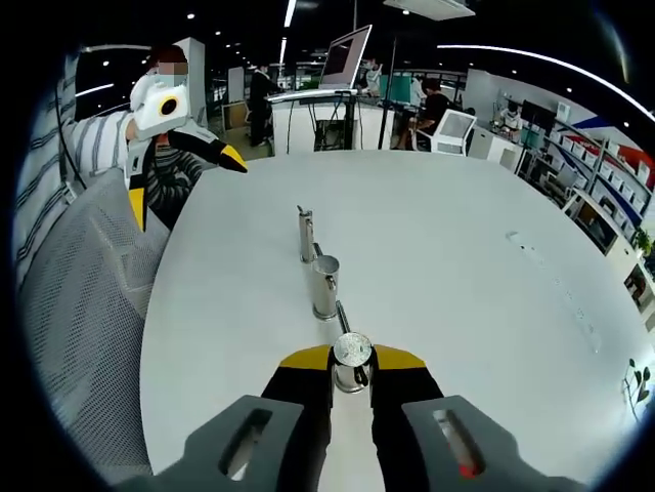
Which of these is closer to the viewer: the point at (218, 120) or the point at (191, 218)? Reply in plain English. The point at (191, 218) is closer.
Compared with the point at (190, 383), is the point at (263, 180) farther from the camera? Yes.
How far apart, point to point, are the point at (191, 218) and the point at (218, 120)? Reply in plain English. Somewhere around 493.5 cm.
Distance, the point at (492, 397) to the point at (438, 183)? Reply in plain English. Roughly 44.3 cm.
